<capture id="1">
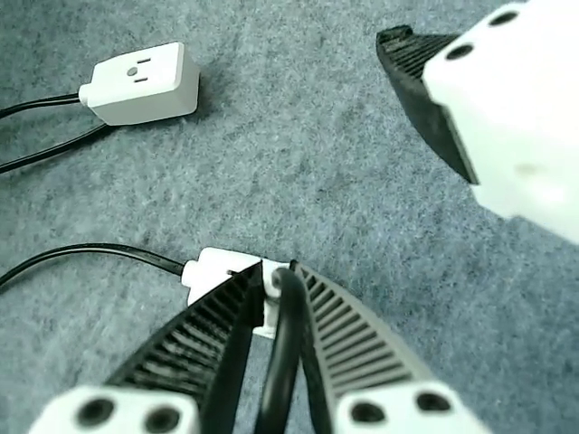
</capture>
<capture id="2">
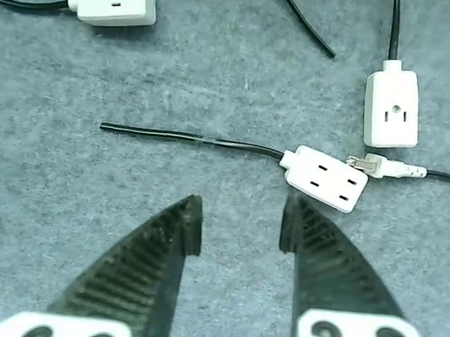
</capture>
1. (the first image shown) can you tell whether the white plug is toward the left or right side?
left
